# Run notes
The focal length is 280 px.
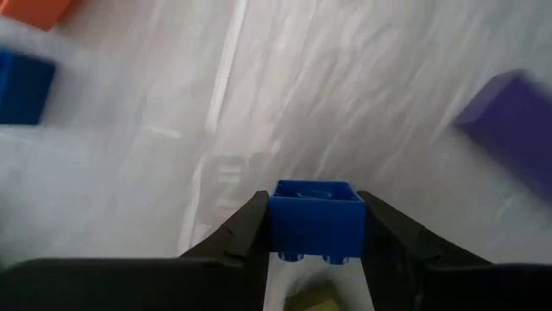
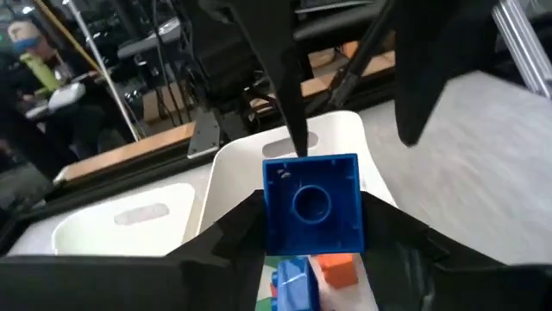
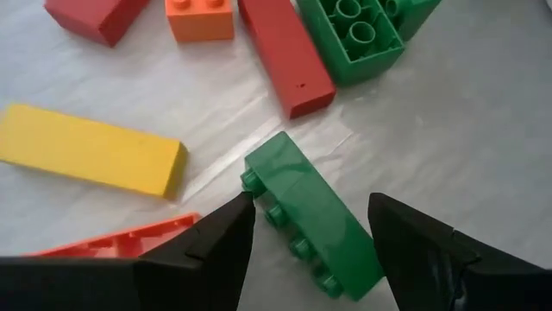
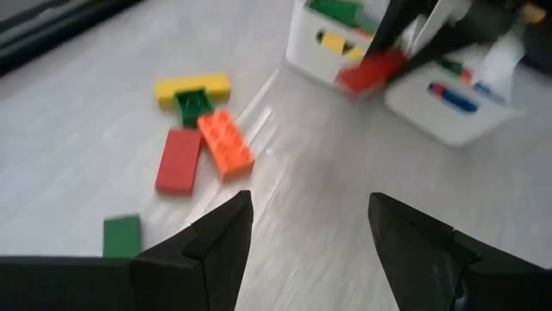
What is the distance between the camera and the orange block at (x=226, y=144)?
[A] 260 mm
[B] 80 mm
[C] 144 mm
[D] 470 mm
[A]
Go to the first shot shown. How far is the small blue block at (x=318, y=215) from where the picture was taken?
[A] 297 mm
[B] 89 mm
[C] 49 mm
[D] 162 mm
[B]
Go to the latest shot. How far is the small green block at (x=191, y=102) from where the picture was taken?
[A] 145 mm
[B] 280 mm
[B]
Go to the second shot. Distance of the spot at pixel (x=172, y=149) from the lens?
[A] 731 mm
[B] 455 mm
[B]
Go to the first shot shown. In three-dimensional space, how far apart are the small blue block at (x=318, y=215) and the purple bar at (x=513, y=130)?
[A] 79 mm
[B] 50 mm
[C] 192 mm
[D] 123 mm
[A]
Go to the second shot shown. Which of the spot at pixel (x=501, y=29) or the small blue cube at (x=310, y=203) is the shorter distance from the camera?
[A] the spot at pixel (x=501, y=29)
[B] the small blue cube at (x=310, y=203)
[B]
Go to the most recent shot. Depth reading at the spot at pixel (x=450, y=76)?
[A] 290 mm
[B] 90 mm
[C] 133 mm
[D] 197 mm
[A]
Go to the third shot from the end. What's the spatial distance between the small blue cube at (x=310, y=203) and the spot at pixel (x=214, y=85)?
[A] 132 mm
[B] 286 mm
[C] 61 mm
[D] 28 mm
[B]
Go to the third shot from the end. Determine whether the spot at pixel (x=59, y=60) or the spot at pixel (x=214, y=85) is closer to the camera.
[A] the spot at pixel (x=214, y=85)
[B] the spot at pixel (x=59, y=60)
[A]
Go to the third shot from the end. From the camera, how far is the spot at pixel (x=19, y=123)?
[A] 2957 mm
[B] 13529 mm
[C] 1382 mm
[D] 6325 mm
[C]
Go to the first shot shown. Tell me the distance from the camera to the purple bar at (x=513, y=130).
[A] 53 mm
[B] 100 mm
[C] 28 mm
[B]
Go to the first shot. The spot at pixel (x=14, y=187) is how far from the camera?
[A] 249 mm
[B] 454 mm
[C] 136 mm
[C]
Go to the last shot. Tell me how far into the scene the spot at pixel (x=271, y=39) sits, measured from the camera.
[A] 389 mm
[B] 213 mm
[A]
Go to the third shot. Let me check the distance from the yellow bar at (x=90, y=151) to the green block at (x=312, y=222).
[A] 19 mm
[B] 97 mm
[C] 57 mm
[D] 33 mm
[B]
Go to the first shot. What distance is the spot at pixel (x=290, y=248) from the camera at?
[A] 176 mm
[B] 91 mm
[B]
